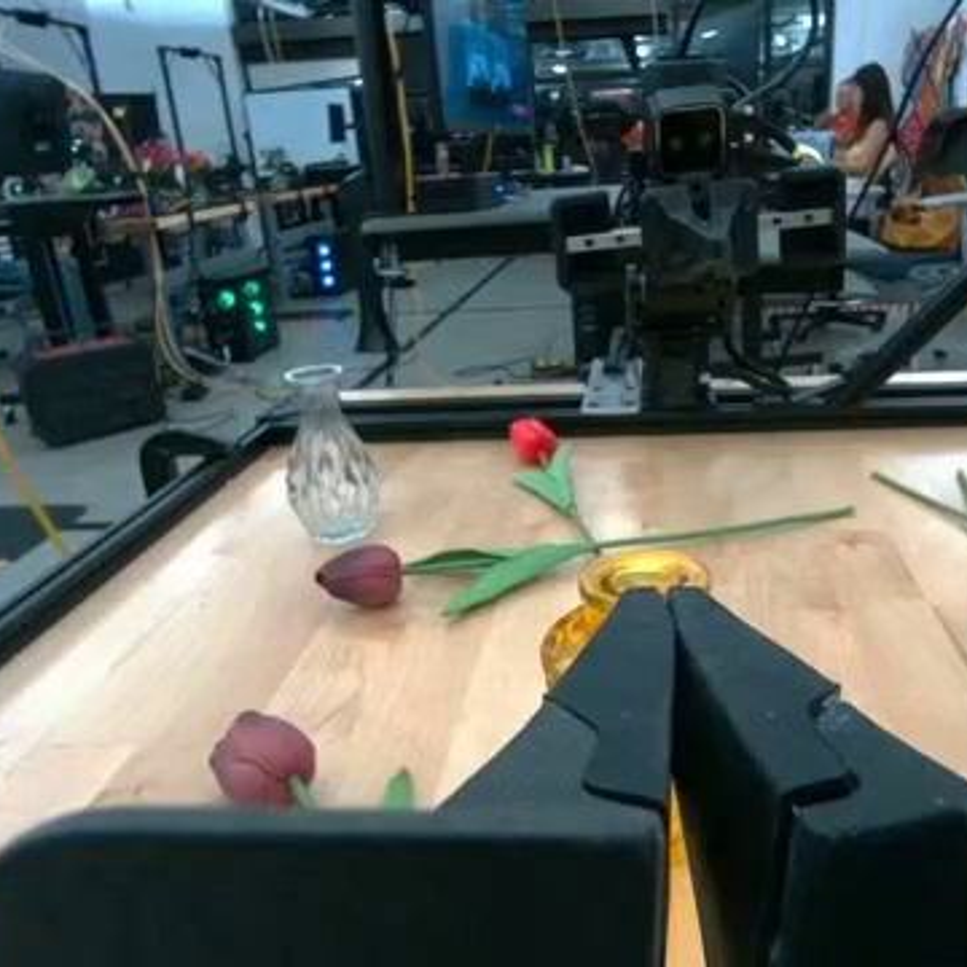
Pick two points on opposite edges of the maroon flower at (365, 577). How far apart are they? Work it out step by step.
Real span: about 4.7 cm
Edge pixels: (315, 577), (401, 577)
Span in the image = 401 - 315 = 86 px
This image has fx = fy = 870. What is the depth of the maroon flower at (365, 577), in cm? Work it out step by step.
Depth = focal length * real span / span in the image = 870 * 4.7 / 86 = 47.5 cm
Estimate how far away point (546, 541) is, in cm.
56.8
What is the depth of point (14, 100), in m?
3.598
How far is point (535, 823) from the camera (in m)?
0.035
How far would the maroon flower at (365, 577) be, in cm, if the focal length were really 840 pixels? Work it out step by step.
Depth = focal length * real span / span in the image = 840 * 4.7 / 86 = 45.9 cm
